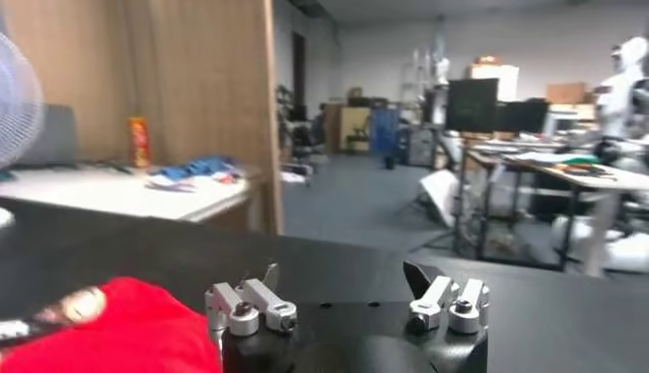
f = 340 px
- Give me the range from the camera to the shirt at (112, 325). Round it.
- 0.35 m.
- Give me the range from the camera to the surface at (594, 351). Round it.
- 0.37 m.
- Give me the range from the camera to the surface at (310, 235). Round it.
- 2.87 m.
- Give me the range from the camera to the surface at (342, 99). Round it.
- 7.40 m.
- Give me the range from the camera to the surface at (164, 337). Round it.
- 0.32 m.
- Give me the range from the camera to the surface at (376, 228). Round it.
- 3.02 m.
